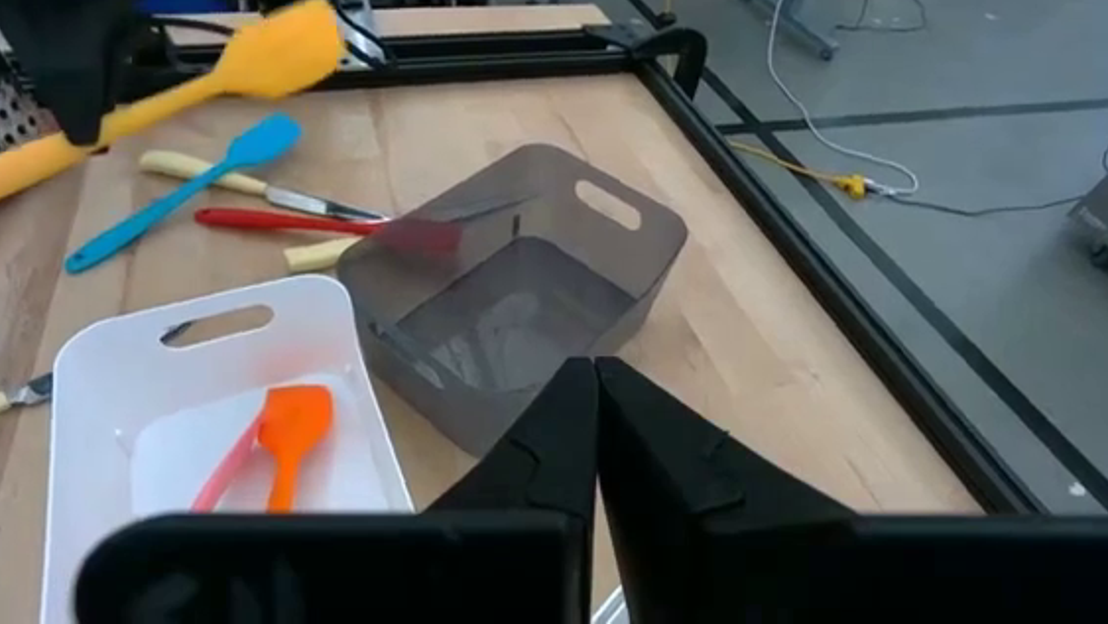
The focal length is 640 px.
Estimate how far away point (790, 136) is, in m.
2.359
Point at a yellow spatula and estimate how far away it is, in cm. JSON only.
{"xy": [282, 52], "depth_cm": 30.1}
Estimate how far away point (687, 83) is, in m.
0.746
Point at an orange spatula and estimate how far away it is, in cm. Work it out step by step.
Pixel: (296, 420)
Edges: (295, 386), (295, 499)
Size in the image = 499 - 386 = 113 px
Actual size ≈ 6.1 cm
Distance = focal length · actual size / size in the image = 640 · 6.1 / 113 = 34.5 cm
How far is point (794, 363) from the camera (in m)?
0.442
